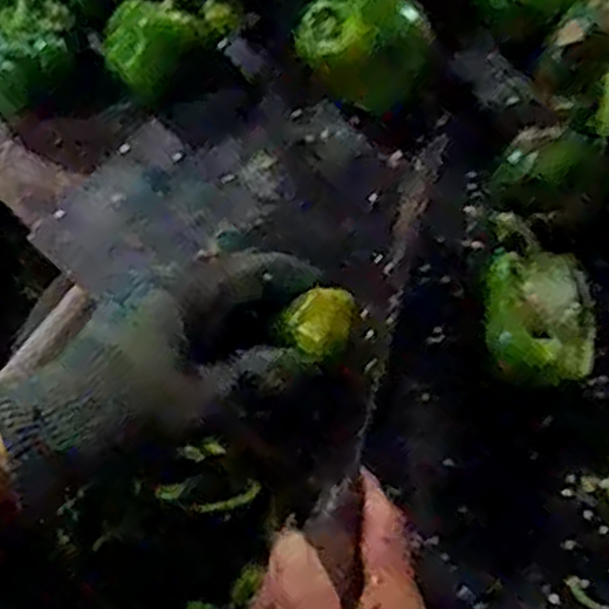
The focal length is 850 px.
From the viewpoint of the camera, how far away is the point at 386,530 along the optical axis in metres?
0.35

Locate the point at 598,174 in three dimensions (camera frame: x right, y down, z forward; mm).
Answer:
(154, -68, 450)

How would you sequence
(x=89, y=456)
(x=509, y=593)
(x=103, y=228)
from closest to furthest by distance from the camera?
(x=509, y=593) → (x=103, y=228) → (x=89, y=456)

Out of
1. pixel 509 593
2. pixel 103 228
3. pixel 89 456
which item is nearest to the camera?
pixel 509 593

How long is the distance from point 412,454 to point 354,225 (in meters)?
0.13

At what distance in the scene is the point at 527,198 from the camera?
1.482 ft

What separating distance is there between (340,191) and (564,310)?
0.464 feet

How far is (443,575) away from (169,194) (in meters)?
0.25

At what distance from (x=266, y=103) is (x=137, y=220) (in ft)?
0.34

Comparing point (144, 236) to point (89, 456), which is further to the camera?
point (89, 456)

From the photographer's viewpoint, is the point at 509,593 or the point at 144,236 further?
the point at 144,236

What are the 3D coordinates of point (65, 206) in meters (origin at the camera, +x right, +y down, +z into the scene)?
(-0.136, -0.056, 0.478)

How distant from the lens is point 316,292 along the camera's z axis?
0.43 metres

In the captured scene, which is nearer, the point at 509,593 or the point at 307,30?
the point at 509,593

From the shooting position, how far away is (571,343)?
0.43 meters

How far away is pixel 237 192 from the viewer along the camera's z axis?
1.601 ft

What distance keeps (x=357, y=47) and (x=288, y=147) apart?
68 millimetres

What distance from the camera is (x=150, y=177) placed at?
0.49 m

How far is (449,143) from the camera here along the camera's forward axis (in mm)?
501

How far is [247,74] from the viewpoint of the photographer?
51.1 centimetres

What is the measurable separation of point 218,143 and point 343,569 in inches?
10.30

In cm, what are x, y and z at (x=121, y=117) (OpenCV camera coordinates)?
(-11.0, -11.2, 50.5)

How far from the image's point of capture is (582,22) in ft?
1.40
